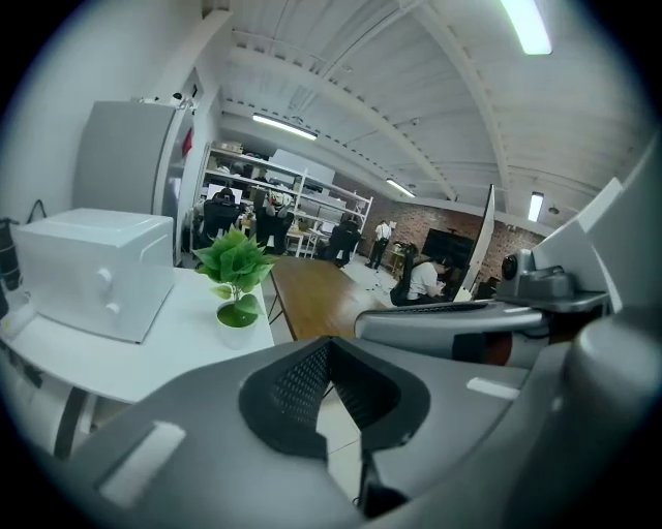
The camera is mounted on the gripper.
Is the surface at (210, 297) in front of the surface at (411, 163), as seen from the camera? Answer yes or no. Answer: yes
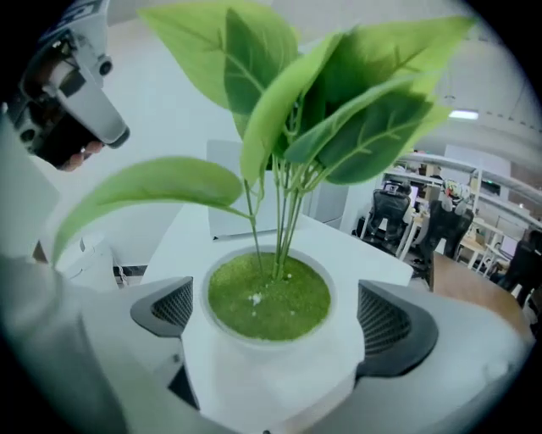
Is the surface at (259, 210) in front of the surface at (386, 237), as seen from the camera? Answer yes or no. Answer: yes
